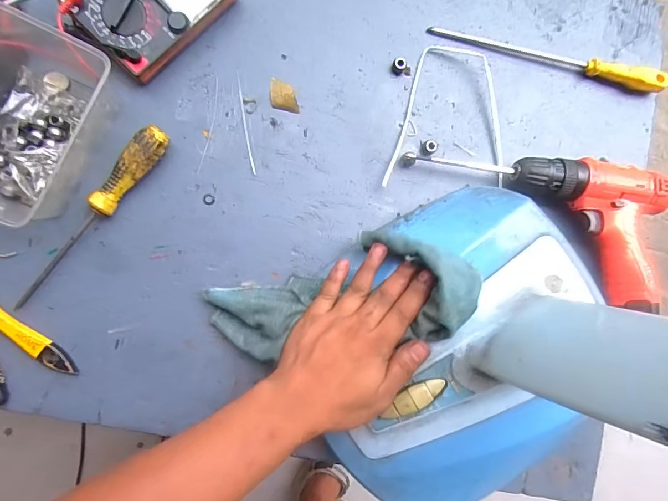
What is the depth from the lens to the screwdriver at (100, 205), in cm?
38.4
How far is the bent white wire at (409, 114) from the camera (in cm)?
45.0
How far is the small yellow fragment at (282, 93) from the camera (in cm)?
42.8
